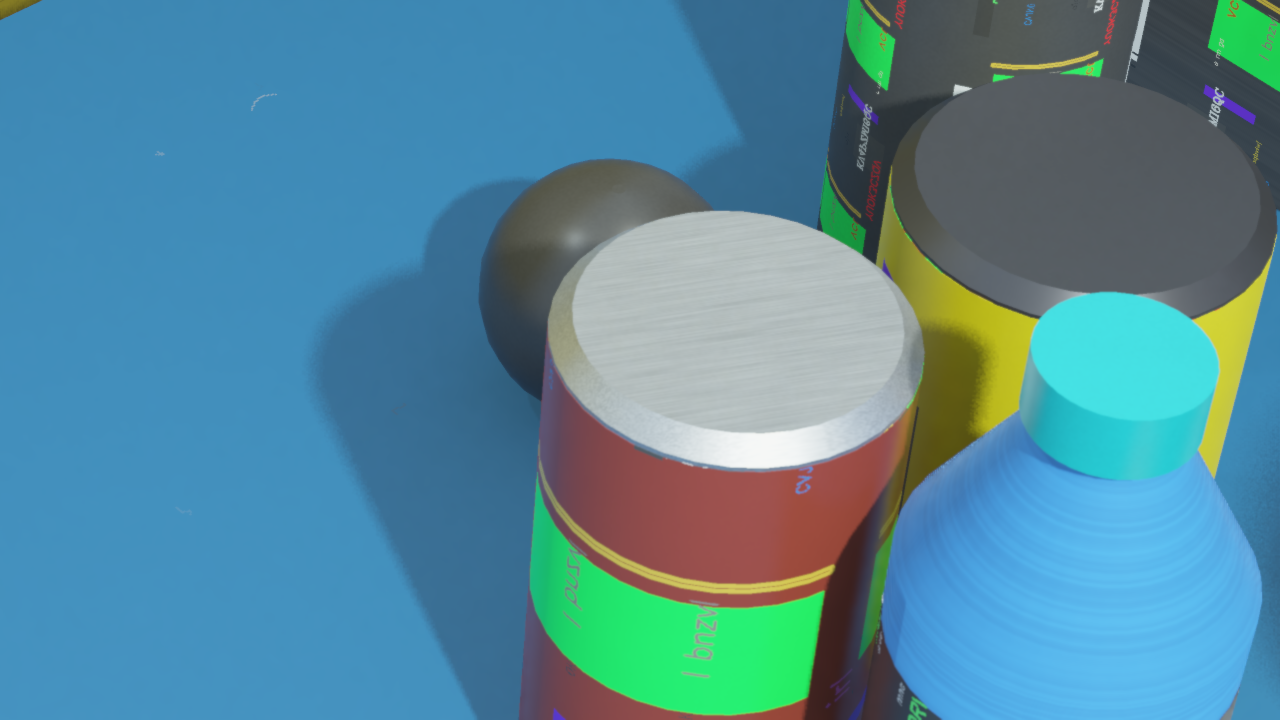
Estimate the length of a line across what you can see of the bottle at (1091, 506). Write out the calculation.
Physical size ≈ 5.4 cm
Endpoints: (904, 506), (1228, 506)
Size in pixels = 1228 - 904 = 324 px
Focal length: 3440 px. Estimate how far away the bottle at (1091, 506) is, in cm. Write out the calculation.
Distance from the camera = focal length * physical size / size in pixels = 3440 * 5.4 / 324 = 57.3 cm
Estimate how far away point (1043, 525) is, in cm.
55.0
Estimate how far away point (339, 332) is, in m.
0.77
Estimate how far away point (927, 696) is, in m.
0.57
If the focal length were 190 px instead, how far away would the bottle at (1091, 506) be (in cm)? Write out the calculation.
Distance from the camera = focal length * physical size / size in pixels = 190 * 5.4 / 324 = 3.2 cm
